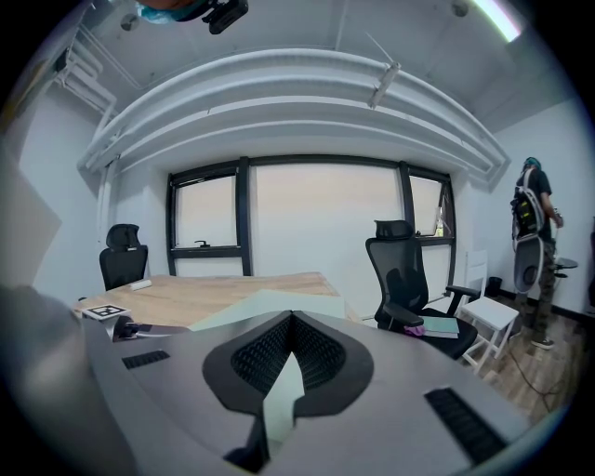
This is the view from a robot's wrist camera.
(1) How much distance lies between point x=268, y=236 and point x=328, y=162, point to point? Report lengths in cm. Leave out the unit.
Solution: 86.3
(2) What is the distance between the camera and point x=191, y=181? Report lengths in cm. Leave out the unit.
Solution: 112.5
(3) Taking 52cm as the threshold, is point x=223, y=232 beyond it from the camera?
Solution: Yes
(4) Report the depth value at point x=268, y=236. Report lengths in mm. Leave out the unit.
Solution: 1204
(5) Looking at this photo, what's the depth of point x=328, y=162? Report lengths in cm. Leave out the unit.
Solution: 116.9
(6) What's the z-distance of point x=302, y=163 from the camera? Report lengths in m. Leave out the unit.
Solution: 1.181
